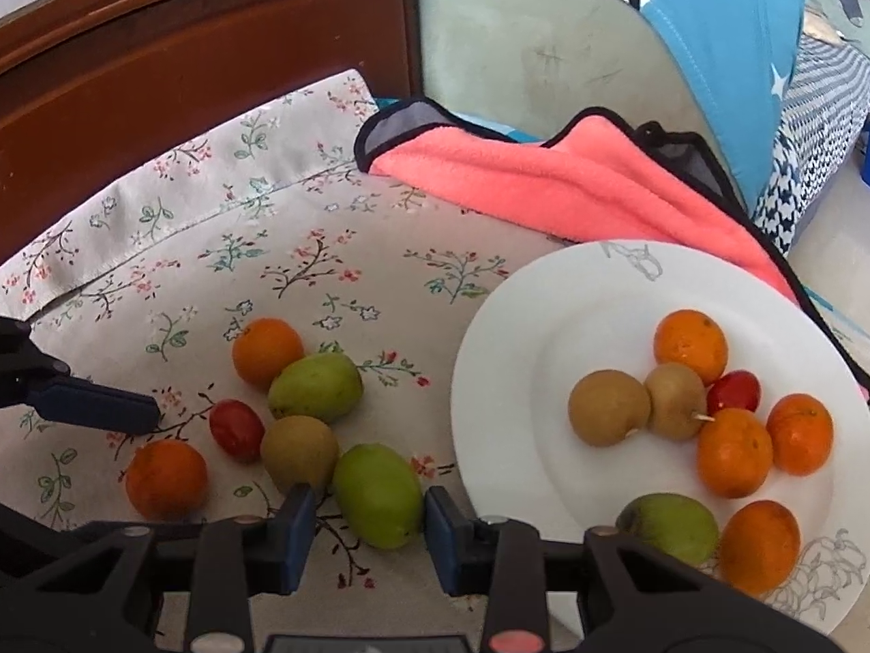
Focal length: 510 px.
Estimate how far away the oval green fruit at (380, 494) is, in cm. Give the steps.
True span ≈ 2.4 cm
Opposite edges: (344, 515), (417, 475)
Span in pixels = √((417 − 344)² + (515 − 475)²) = 83 px
Distance from the camera = focal length × true span / span in pixels = 510 × 2.4 / 83 = 14.7 cm
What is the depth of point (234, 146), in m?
0.318
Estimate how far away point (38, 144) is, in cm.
25.5
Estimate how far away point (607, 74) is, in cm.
27.4
